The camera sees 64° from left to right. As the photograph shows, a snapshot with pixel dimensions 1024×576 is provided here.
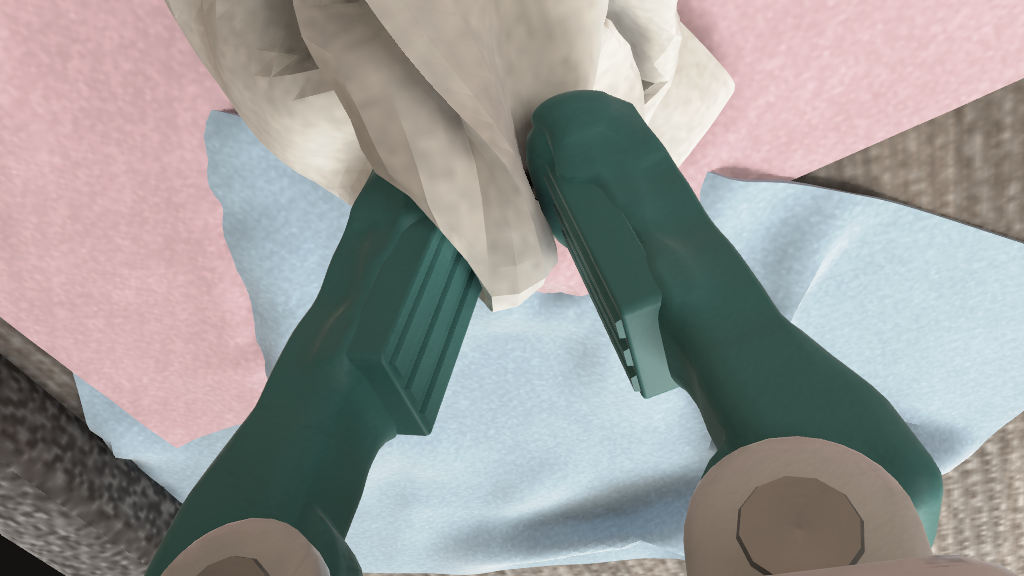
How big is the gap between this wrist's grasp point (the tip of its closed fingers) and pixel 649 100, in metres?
0.085

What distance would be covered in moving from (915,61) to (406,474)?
257 millimetres

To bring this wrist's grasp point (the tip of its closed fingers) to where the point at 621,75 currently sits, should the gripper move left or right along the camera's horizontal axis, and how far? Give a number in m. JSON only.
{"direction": "right", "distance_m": 0.023}

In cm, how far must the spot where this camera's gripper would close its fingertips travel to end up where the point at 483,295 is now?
2.2

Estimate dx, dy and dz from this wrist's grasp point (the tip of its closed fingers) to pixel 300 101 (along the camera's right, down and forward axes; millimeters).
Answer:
(-37, -15, 20)

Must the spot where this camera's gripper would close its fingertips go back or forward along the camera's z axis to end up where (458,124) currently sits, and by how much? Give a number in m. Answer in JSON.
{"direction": "back", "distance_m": 0.018}

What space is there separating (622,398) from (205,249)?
0.167 meters

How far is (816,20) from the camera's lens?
0.223 metres

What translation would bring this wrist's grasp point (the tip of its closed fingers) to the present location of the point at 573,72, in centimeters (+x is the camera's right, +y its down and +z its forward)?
(0.8, -1.3, -0.4)

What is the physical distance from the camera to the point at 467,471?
368 mm

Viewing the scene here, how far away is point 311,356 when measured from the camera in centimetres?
9.4

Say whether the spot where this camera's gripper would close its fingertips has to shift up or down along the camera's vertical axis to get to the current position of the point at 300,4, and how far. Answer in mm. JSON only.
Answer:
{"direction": "up", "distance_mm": 19}

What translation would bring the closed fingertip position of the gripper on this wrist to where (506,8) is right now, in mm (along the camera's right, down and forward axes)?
(-1, -20, -13)

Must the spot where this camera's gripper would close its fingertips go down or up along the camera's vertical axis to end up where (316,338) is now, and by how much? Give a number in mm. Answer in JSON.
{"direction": "down", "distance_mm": 23}

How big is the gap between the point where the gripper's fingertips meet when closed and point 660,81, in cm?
8.2

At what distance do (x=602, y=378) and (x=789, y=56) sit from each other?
140 millimetres

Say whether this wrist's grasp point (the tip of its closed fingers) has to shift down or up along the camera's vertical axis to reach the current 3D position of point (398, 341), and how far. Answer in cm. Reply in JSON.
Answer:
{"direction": "down", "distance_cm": 2.4}

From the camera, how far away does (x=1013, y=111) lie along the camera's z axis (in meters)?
0.246

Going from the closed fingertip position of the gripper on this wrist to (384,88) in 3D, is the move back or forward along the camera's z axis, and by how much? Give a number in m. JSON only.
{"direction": "back", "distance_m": 0.021}

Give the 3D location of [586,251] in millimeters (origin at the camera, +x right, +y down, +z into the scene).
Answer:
(9, -4, 96)
